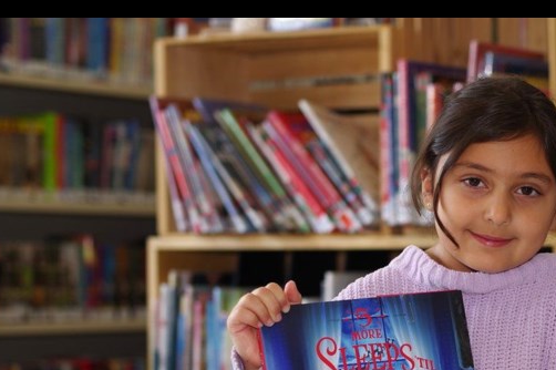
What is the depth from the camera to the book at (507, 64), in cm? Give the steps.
Opposite edges: (467, 61), (549, 67)
Real size across the line of sight ≈ 15.7 cm
Size in the image = √((549 − 467)² + (67 − 61)²) = 82 px
Focal length ≈ 1420 px
Distance = focal length × real size / size in the image = 1420 × 15.7 / 82 = 271.9 cm
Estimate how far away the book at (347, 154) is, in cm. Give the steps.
Opposite edges: (300, 100), (378, 211)
Real size across the line of sight ≈ 28.0 cm
Size in the image = √((378 − 300)² + (211 − 100)²) = 136 px
Distance = focal length × real size / size in the image = 1420 × 28.0 / 136 = 292.4 cm
